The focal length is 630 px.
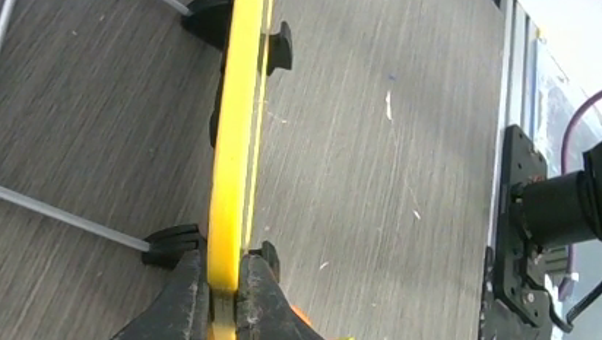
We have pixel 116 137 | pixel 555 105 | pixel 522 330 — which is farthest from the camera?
pixel 555 105

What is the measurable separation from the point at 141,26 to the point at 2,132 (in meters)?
0.109

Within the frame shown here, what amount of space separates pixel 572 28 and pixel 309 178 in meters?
0.552

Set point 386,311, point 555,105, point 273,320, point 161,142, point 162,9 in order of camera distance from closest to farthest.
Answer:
point 273,320 → point 161,142 → point 162,9 → point 386,311 → point 555,105

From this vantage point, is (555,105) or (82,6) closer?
(82,6)

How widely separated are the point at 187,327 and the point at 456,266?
0.450m

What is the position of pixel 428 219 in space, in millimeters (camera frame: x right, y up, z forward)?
(98, -39, 507)

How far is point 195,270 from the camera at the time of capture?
0.123m

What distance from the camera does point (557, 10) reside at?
0.810 meters

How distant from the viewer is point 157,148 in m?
0.328

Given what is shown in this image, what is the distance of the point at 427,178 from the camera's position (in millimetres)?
526

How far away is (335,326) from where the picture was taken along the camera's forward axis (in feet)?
1.284

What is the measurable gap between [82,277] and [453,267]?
1.069 ft

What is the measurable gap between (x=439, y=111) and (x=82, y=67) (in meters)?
0.350

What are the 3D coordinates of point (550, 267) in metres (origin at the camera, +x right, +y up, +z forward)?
(0.227, -0.091, 0.608)

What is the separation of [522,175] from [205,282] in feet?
1.876

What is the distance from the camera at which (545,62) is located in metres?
0.810

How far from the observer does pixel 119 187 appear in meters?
0.304

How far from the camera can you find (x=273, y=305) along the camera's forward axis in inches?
4.18

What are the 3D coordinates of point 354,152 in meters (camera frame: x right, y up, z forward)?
(0.036, 0.012, 0.460)

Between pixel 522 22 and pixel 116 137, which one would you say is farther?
pixel 522 22

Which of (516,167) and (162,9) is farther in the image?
(516,167)

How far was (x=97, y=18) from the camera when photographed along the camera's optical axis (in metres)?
0.324
